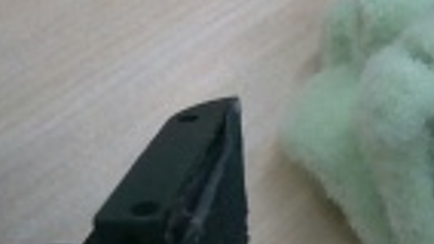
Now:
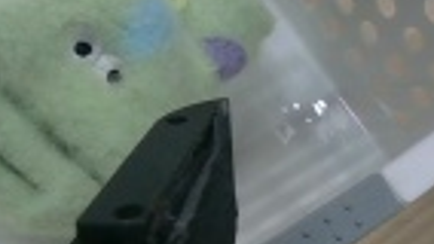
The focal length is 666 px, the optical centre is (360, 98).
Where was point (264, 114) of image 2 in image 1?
out of view
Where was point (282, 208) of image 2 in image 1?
out of view
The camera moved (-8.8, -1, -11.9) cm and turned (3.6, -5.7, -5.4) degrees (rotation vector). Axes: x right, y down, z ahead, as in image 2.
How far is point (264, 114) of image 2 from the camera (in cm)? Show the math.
In image 1: out of view, so can't triangulate
Depth by eye ≈ 25.1 cm
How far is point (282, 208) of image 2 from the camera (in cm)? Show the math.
In image 1: out of view, so can't triangulate
Depth by eye ≈ 23.5 cm
